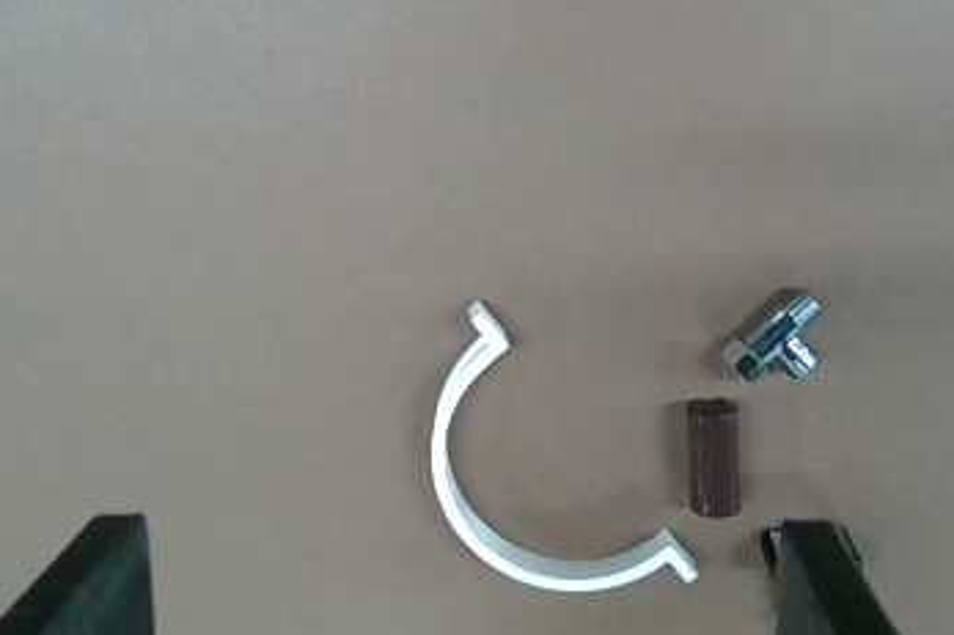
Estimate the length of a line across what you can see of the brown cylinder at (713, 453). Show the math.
Physical span: about 6.5 cm
Endpoints: (711, 399), (716, 514)
Span in pixels = sqrt((716 - 711)^2 + (514 - 399)^2) = 115 px
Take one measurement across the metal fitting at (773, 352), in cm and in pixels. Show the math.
Physical span: about 5.5 cm
Endpoints: (748, 378), (818, 308)
Span in pixels = sqrt((818 - 748)^2 + (378 - 308)^2) = 99 px
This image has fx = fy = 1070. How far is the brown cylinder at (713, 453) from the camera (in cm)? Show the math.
Depth = focal length * physical span / span in pixels = 1070 * 6.5 / 115 = 60.5 cm
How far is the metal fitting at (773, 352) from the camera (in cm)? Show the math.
Depth = focal length * physical span / span in pixels = 1070 * 5.5 / 99 = 59.4 cm
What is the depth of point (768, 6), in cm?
58.9
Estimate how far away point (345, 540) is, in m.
0.620
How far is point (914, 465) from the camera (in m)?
0.622
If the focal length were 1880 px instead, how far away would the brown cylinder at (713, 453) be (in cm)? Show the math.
Depth = focal length * physical span / span in pixels = 1880 * 6.5 / 115 = 106.3 cm
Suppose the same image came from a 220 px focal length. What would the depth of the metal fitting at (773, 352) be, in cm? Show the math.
Depth = focal length * physical span / span in pixels = 220 * 5.5 / 99 = 12.2 cm
